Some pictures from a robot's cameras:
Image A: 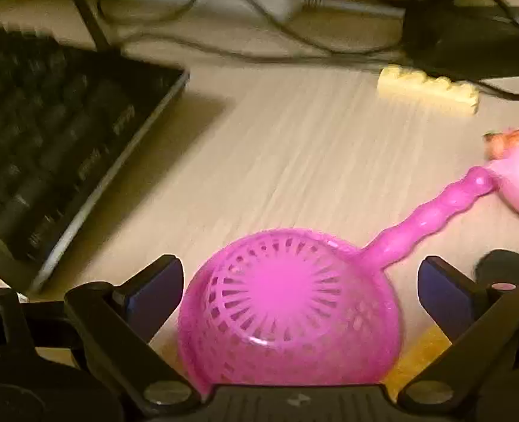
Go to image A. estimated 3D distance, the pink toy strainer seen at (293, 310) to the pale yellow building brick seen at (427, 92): 19.1cm
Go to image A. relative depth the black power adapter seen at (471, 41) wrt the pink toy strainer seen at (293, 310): 13.0cm
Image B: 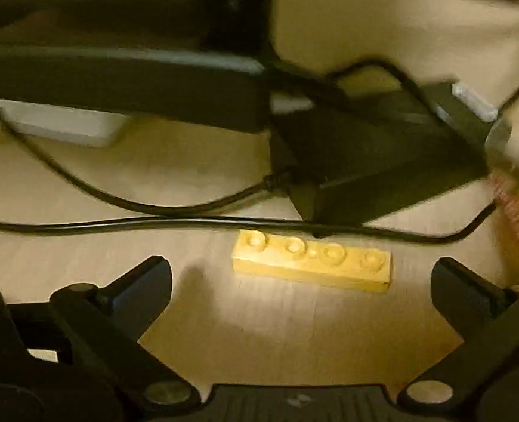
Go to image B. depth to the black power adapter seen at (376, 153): 17.3cm
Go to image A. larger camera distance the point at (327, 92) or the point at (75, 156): the point at (327, 92)
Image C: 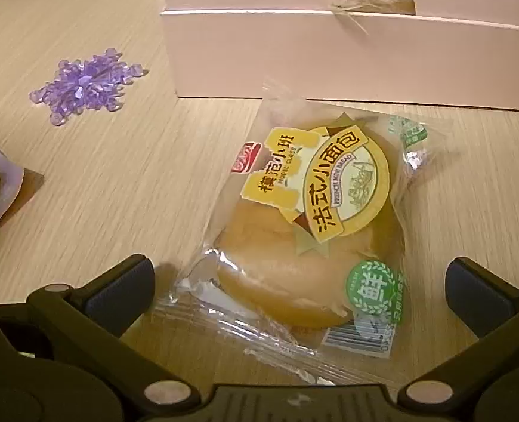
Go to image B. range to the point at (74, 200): 19.6cm
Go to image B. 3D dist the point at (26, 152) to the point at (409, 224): 19.9cm
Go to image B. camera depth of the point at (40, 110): 22.1cm
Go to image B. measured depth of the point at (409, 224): 18.3cm
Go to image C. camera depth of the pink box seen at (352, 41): 18.8cm
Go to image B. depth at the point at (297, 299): 16.3cm
